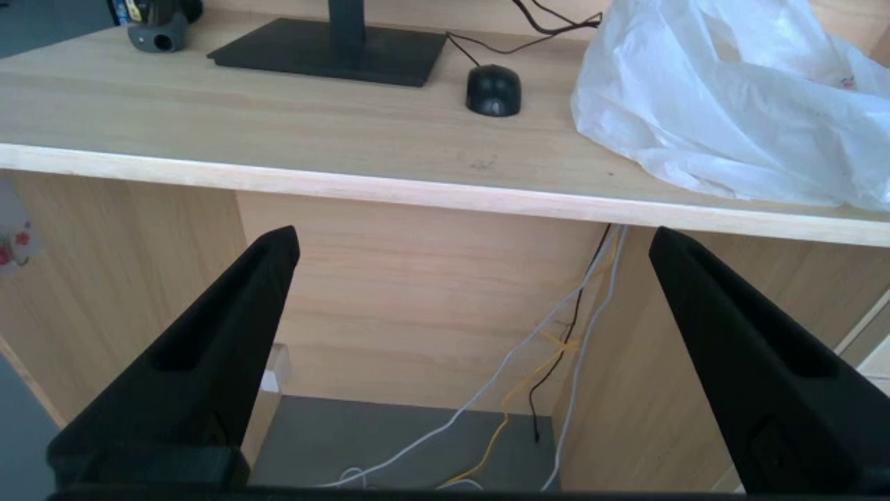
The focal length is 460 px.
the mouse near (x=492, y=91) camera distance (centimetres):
39.3
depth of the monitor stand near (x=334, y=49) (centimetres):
48.5
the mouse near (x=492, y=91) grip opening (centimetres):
4.8
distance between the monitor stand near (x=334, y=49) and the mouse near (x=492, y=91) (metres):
0.201
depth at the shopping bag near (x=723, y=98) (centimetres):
28.5
